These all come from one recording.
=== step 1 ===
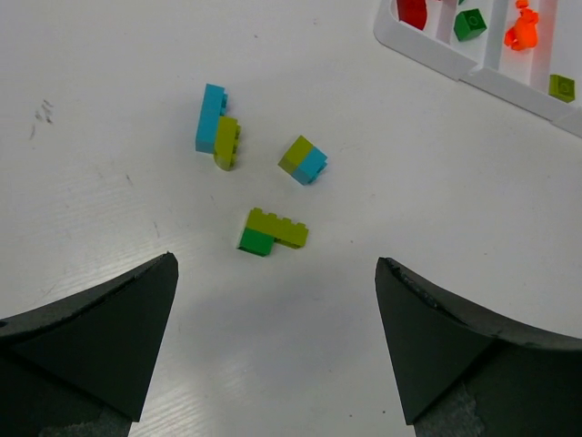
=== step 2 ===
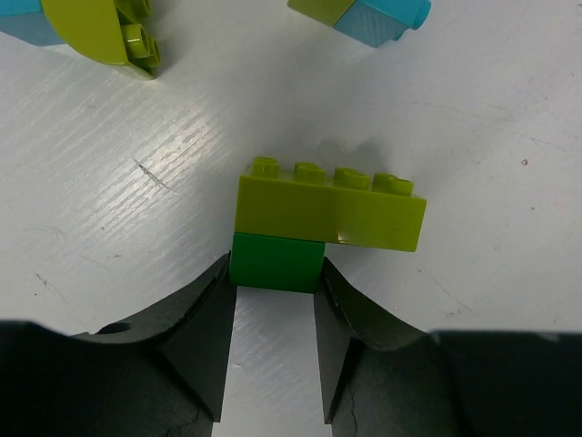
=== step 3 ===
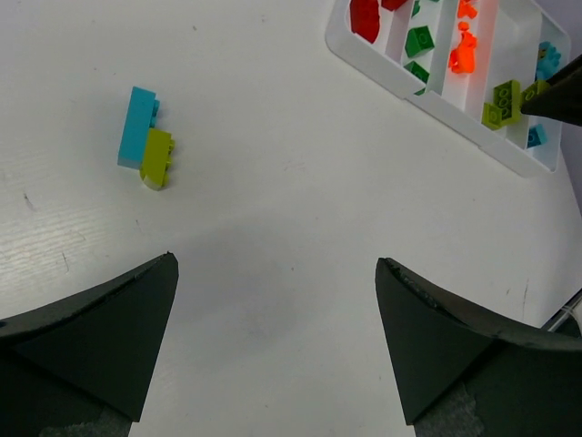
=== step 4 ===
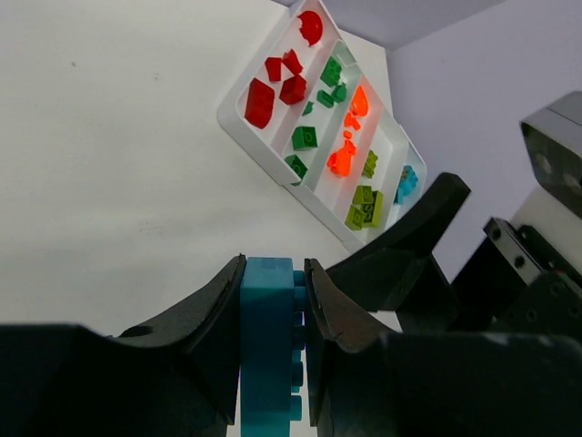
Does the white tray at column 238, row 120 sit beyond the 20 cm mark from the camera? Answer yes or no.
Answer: yes
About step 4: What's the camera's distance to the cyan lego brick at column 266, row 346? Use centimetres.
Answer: 12.4 cm
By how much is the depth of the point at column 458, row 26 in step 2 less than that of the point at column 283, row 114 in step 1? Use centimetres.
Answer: 27.6 cm
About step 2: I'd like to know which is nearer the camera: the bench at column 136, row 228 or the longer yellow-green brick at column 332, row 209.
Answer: the longer yellow-green brick
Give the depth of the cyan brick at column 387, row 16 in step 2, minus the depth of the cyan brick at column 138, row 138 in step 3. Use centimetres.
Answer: -19.0 cm
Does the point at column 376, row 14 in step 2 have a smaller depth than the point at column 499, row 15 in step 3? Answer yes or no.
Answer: yes
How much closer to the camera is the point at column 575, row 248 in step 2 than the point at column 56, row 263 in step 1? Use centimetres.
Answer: 16.3 cm
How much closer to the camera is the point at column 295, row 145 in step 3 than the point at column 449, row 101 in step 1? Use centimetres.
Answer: 7.6 cm
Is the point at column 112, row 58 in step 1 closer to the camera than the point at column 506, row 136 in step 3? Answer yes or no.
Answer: yes
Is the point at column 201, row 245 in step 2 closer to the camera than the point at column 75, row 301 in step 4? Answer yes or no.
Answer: yes
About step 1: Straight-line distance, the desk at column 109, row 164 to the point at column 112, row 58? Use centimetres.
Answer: 11.8 cm
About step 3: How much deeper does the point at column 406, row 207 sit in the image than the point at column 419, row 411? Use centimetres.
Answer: 36.7 cm
